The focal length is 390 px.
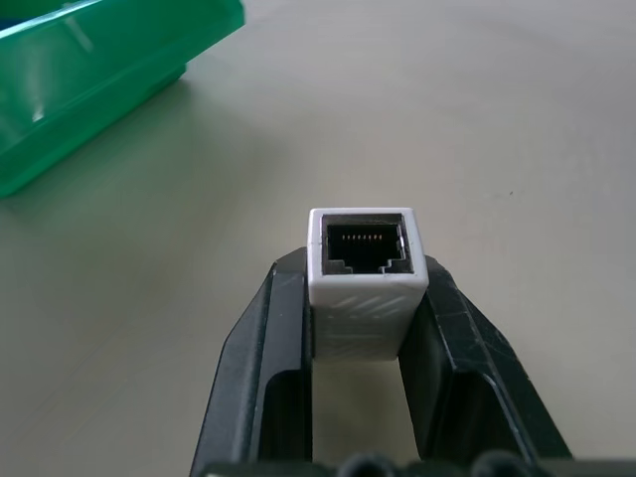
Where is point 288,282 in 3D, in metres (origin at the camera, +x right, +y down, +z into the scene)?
(-0.006, 0.008, 0.073)

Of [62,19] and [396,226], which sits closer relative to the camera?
[396,226]

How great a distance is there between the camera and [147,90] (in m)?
0.151

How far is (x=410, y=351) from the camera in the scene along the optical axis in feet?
0.246

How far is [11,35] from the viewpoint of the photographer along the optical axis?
9.7 cm

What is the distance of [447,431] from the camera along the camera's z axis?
6.4 cm

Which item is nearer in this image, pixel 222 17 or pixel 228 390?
pixel 228 390

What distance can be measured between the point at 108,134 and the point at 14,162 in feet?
0.138

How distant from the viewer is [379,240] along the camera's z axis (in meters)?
0.078

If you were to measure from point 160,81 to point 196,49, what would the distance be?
2.1 centimetres

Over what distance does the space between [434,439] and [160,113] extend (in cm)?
15.0

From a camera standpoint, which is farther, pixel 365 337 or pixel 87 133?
pixel 87 133

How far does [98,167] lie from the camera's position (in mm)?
136

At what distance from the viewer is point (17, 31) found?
0.098 meters

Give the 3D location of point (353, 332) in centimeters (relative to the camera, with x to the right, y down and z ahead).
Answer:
(0.7, 1.8, 7.7)

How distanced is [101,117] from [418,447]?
136mm

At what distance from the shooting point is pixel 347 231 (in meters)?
0.076
